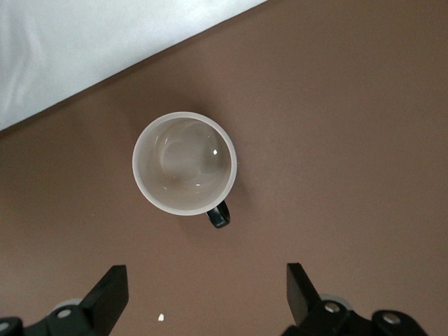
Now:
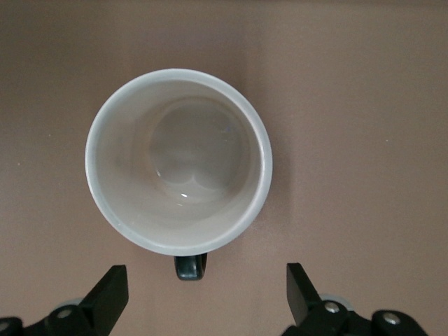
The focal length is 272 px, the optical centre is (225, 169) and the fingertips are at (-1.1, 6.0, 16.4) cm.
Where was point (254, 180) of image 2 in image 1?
[230, 158]
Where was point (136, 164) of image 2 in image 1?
[161, 179]
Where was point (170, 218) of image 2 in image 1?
[195, 197]
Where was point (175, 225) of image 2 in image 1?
[199, 199]
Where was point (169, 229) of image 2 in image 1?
[197, 202]
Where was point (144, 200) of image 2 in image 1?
[176, 195]
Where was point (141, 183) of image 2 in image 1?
[169, 187]
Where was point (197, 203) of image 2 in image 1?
[208, 185]
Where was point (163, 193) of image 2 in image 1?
[186, 189]
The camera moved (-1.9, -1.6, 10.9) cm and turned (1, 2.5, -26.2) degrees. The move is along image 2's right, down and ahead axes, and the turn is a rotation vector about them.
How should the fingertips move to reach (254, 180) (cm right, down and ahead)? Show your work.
In image 1: (230, 158)
Lens distortion: small
Without the rotation = (230, 158) rotated by (-1, -2.5, 26.2) degrees = (222, 163)
Parallax in x = 222 − 254 = -32 px
Pixels from centre = 222 − 225 = -3 px
Depth = (focal length × move right − pixels from centre × move ahead) / parallax = (272 × (-1.9) − (-3) × 10.9) / (-32) = (-516.8 − (-32.7)) / (-32) = -484.1 / (-32) = 15.1 cm
Right of the camera = (x − centre x) × depth / focal length = (254 − 225) × 15.1 / 272 = 1.6 cm
Down from the camera = (y − centre y) × depth / focal length = (180 − 169) × 15.1 / 272 = 0.6 cm
Offset = (right, down, depth) − fingertips = (1.6, 0.6, 15.1) − (-1.1, 6.0, 16.4) = (2.7, -5.4, -1.3) cm
Is that point where the fingertips would close? no
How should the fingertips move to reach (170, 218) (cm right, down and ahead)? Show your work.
In image 1: (195, 197)
Lens distortion: small
Without the rotation = (195, 197) rotated by (-1, -2.5, 26.2) degrees = (173, 183)
Parallax in y = 183 − 218 = -35 px
Pixels from centre = 183 − 169 = 14 px
Depth = (focal length × move down − pixels from centre × move ahead) / parallax = (272 × (-1.6) − 14 × 10.9) / (-35) = (-435.2 − 152.6) / (-35) = -587.8 / (-35) = 16.8 cm
Right of the camera = (x − centre x) × depth / focal length = (170 − 225) × 16.8 / 272 = -3.4 cm
Down from the camera = (y − centre y) × depth / focal length = (218 − 169) × 16.8 / 272 = 3.0 cm
Offset = (right, down, depth) − fingertips = (-3.4, 3.0, 16.8) − (-1.1, 6.0, 16.4) = (-2.3, -3.0, 0.4) cm
Is that point where the fingertips would close? no
